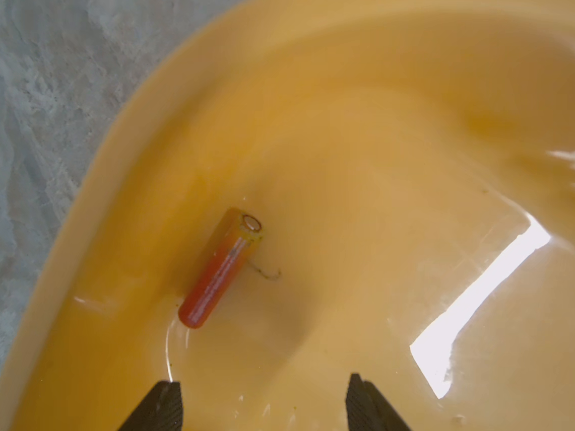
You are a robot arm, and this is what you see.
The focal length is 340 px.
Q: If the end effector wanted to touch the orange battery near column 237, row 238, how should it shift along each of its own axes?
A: Left by 0.010 metres; up by 0.030 metres; forward by 0.026 metres.
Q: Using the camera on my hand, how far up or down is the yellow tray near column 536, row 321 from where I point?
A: Up by 0.014 metres.
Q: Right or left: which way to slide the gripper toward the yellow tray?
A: Right.
